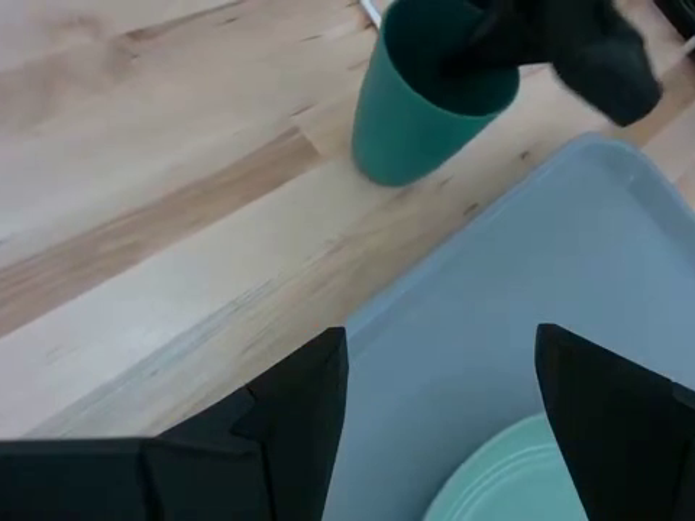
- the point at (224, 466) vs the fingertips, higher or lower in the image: lower
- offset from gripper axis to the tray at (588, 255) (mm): 137 right and 62 down
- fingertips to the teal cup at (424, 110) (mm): 152
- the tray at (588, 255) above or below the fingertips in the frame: above
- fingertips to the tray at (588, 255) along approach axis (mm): 249
